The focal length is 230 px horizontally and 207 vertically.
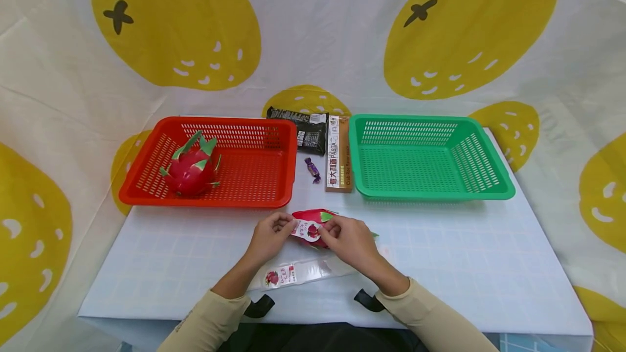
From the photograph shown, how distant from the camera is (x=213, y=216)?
1.767 ft

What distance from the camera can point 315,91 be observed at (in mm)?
650

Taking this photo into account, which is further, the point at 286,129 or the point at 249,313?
the point at 286,129

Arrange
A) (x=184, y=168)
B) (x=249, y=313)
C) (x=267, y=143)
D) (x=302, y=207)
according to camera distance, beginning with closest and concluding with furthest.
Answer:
(x=249, y=313), (x=184, y=168), (x=302, y=207), (x=267, y=143)

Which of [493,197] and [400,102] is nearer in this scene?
[493,197]

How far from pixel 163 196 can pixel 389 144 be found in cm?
62.9

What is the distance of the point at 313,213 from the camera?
0.475m

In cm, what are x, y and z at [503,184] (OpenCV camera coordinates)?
(42.2, 2.2, 50.4)

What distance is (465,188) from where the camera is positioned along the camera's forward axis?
1.969ft

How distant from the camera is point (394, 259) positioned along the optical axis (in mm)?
507

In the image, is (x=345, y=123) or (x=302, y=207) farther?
(x=345, y=123)

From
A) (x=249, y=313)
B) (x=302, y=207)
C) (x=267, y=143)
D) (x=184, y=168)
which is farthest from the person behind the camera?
(x=267, y=143)

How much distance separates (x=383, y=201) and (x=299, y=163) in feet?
0.842

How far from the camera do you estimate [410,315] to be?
13.17 inches

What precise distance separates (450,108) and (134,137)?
0.862 m

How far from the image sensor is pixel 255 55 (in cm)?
56.7

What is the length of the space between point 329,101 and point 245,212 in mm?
423

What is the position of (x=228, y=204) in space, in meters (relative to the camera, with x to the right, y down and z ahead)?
(-0.208, 0.079, 0.552)

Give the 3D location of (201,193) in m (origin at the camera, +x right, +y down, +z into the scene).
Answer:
(-0.283, 0.052, 0.569)

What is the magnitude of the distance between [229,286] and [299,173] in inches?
13.76

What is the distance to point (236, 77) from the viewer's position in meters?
0.622

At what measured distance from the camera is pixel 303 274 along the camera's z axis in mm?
475

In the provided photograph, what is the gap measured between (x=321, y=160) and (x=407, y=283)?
39.7 cm
